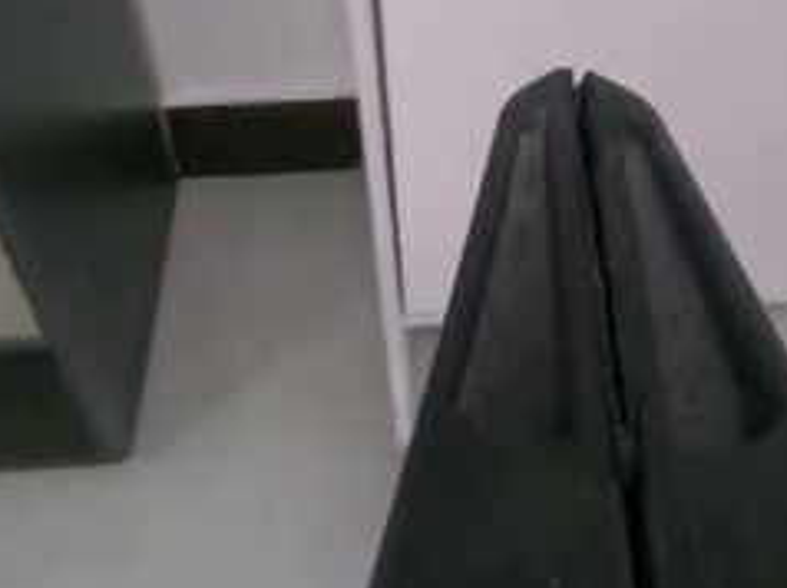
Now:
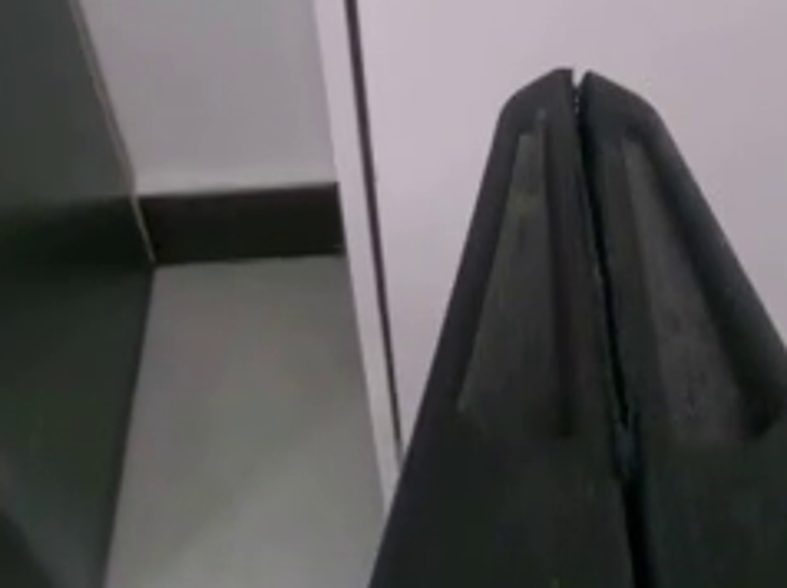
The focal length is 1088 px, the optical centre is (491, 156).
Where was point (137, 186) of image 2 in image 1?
[165, 99]
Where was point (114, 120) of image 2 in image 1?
[144, 39]
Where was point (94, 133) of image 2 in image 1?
[127, 47]
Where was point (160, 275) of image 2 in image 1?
[184, 186]
